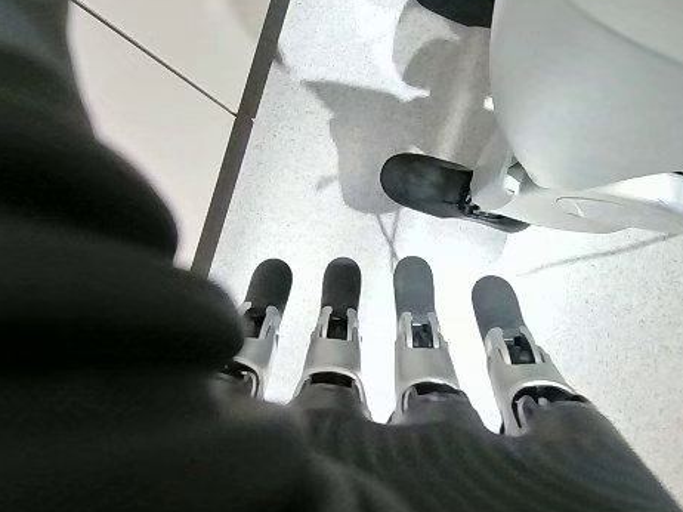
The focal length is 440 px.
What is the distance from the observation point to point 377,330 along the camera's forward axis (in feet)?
1.802

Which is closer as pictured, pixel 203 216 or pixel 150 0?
pixel 150 0

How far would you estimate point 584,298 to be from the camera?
1.696ft

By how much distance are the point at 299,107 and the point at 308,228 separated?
0.498ft

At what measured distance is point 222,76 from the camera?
1.444 feet

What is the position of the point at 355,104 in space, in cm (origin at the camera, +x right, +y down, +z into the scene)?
(1.7, -18.7, 54.8)

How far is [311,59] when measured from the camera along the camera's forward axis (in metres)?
0.554

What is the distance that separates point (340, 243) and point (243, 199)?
139 millimetres

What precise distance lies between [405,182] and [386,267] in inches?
4.23

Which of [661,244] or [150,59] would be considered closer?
[150,59]

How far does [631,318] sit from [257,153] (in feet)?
1.610

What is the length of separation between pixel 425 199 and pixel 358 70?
185mm

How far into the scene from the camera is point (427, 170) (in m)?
0.499

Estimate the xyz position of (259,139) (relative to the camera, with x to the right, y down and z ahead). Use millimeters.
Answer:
(-105, -148, 563)

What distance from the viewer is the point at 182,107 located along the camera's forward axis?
0.403 m

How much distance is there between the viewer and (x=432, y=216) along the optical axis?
540 mm

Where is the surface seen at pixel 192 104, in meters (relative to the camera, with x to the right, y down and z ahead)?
(-0.140, -0.142, 0.416)

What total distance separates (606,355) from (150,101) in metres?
0.548

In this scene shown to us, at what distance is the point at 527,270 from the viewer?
1.725ft

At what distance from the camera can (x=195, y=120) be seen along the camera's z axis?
427mm
